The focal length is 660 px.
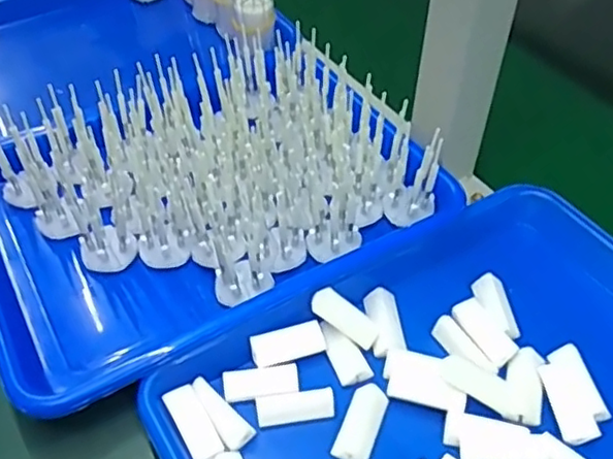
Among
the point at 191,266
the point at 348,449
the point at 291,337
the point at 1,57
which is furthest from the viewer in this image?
the point at 1,57

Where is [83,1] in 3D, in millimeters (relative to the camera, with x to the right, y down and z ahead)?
(-246, -251, 718)

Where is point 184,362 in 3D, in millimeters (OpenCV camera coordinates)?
(-74, 80, 397)

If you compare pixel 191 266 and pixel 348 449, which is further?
pixel 191 266

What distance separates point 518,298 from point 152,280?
0.266 metres

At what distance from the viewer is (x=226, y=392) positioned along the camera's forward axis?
0.397 m

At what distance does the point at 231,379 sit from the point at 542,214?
0.254 metres

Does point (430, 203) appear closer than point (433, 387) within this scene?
No

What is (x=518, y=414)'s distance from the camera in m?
0.391

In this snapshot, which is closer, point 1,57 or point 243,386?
point 243,386

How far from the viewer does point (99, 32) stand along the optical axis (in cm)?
72.4

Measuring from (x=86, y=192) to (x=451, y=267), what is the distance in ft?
0.918

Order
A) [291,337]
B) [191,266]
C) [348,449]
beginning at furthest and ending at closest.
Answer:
1. [191,266]
2. [291,337]
3. [348,449]

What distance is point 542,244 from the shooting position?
0.482 m

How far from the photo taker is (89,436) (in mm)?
393

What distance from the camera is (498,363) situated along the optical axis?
41.5 cm

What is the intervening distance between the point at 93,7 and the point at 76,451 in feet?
1.686

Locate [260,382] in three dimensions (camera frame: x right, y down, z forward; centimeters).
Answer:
(-2.8, 9.3, 40.0)

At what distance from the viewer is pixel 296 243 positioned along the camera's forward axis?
1.523 ft

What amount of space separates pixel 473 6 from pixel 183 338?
27.7cm

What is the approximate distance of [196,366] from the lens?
0.400 metres

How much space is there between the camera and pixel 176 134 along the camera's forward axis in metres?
0.515

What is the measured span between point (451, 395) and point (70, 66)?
54.8cm
